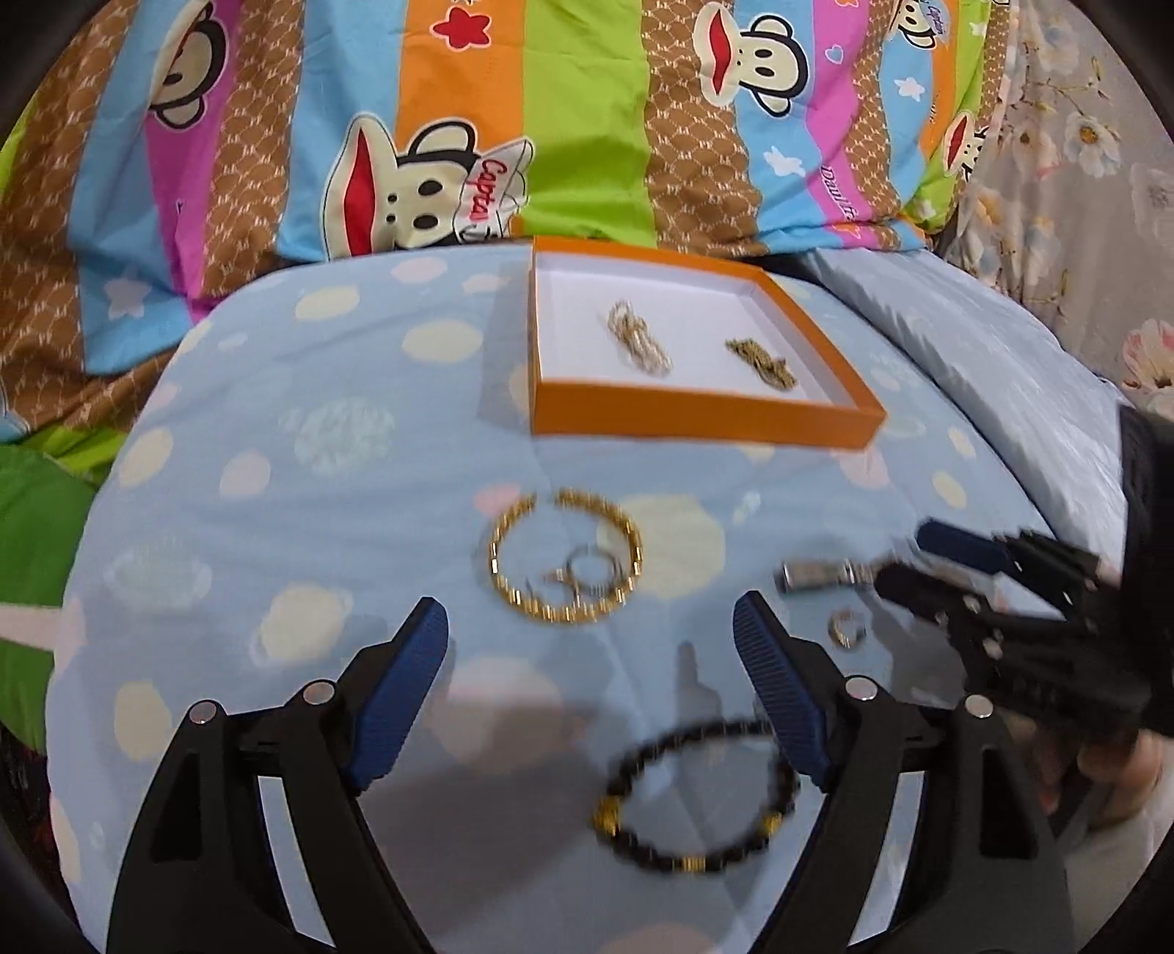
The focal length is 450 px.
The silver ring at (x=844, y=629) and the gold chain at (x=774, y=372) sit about 18 cm from each other.
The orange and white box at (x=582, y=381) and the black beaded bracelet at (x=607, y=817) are 17 cm apart.
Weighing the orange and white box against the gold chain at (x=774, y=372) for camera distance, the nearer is the orange and white box.
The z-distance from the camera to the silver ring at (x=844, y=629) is 16 cm.
